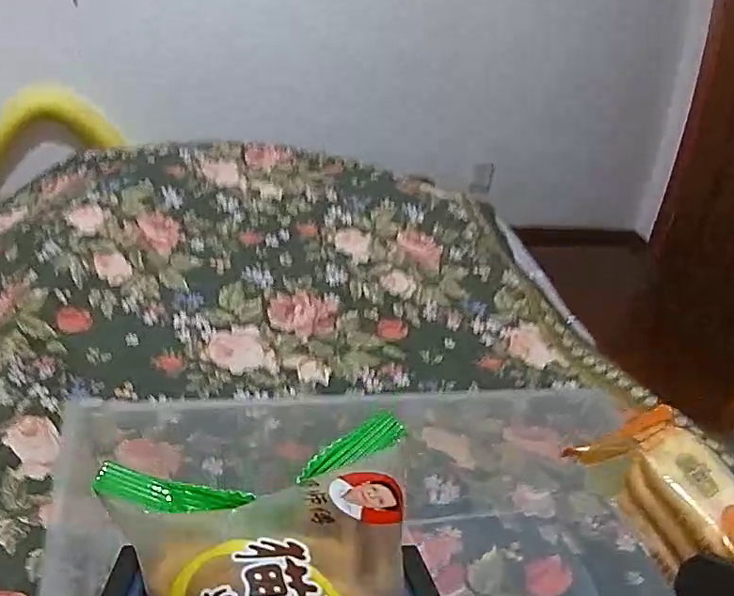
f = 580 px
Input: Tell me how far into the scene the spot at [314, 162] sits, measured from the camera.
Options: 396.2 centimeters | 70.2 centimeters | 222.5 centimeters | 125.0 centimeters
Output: 70.2 centimeters
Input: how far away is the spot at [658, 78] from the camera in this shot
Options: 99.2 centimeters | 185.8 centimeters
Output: 185.8 centimeters
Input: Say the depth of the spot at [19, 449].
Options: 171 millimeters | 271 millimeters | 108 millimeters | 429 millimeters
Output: 271 millimeters
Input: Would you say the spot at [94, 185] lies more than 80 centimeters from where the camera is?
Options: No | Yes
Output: No
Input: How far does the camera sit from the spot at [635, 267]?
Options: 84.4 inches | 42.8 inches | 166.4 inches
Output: 84.4 inches
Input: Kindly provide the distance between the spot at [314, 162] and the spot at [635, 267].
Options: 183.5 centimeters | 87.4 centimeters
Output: 183.5 centimeters
